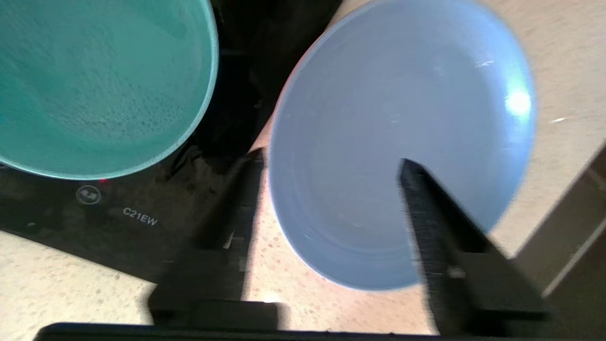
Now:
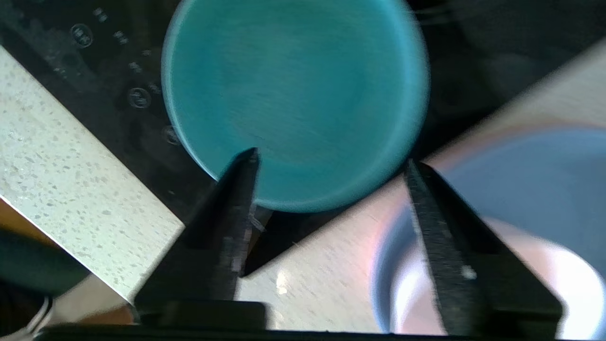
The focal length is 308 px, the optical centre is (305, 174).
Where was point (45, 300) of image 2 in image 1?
out of view
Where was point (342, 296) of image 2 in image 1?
[272, 266]
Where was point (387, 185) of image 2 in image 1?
[258, 136]
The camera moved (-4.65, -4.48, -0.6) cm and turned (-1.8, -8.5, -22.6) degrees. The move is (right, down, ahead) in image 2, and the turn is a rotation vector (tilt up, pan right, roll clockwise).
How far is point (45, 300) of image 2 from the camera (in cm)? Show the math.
In image 1: out of view, so can't triangulate
Depth by eye: about 81.3 cm
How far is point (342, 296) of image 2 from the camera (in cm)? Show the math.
In image 1: (272, 266)
Lens distortion: small
Corrected for the turn = (272, 266) rotated by (1.8, 8.5, 22.6) degrees = (286, 244)
Shift in x = 286 - 342 = -56 px
Pixels from centre = 286 - 305 = -19 px
Depth = (focal length * move right - pixels from centre * move ahead) / shift = (308 * (-4.65) - (-19) * (-0.6)) / (-56) = (-1432.2 - 11.4) / (-56) = -1443.6 / (-56) = 25.8 cm
